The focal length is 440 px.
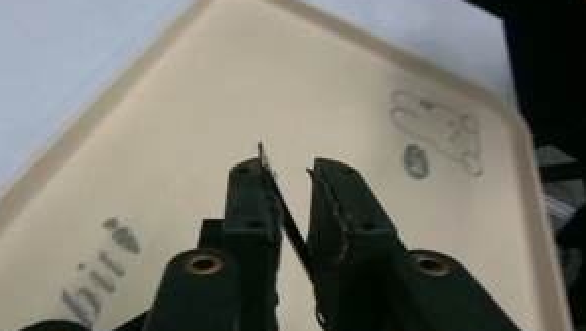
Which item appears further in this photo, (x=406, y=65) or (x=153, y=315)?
(x=406, y=65)

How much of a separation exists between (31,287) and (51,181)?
1.97 inches

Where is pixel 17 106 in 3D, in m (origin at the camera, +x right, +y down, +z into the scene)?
(-0.137, -0.029, 0.207)

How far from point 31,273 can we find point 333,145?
0.591 ft

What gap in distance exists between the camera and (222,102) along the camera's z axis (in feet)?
0.863

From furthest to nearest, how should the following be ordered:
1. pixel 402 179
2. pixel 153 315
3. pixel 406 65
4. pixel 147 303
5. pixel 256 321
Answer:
pixel 406 65 > pixel 402 179 > pixel 147 303 > pixel 256 321 > pixel 153 315

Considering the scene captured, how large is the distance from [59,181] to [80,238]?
0.030 meters

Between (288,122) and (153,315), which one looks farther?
(288,122)

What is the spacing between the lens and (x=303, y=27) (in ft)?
1.173

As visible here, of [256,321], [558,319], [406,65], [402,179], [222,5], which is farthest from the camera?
[406,65]

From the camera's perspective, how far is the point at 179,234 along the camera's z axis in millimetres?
194

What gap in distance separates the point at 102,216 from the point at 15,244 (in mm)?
36

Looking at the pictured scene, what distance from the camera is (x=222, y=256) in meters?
0.072

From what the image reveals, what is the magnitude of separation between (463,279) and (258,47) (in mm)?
269

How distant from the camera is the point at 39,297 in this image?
15.3 centimetres

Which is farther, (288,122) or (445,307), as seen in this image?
(288,122)

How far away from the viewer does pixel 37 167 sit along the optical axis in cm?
17.8

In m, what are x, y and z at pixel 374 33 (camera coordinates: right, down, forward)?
(0.070, -0.116, 0.401)

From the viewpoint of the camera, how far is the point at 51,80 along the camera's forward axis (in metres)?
0.227

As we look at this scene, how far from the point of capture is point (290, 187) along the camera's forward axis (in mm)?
239

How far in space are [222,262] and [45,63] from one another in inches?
8.53

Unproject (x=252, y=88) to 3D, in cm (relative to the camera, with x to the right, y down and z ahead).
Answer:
(-2.7, -4.9, 28.2)

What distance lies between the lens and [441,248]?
253 mm
